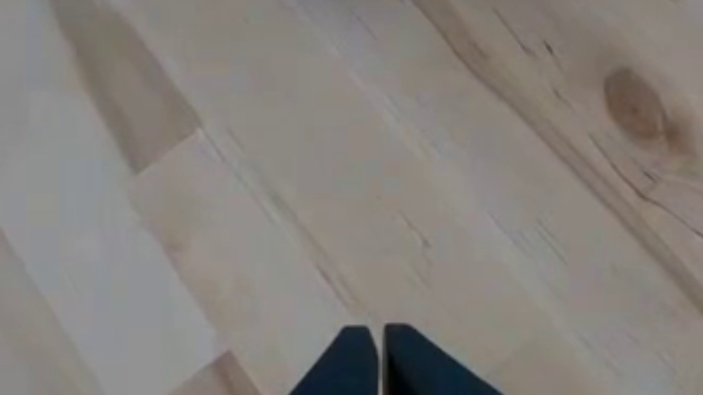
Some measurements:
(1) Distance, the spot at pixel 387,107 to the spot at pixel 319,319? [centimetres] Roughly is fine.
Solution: 8 centimetres
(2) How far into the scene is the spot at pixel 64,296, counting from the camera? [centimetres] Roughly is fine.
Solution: 24 centimetres
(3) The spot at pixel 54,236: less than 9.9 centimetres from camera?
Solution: No
